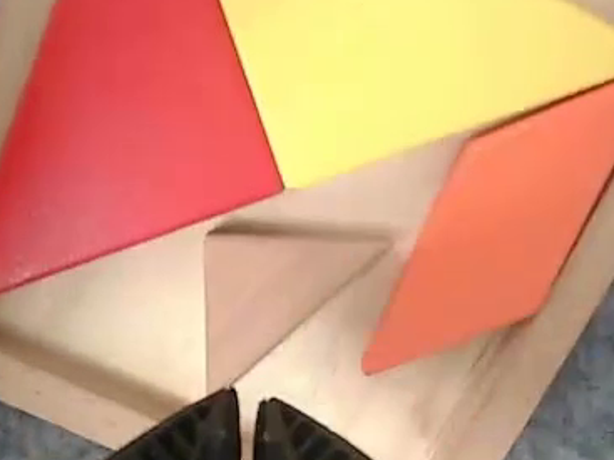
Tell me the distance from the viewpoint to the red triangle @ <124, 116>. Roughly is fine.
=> 14 cm
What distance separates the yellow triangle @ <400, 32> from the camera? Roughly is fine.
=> 13 cm
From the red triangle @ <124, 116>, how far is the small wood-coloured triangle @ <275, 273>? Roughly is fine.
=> 4 cm
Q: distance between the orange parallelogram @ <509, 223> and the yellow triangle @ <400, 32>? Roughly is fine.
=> 4 cm
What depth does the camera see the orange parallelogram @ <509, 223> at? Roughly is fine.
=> 14 cm
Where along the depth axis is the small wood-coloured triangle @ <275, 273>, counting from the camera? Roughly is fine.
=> 14 cm
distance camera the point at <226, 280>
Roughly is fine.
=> 14 cm
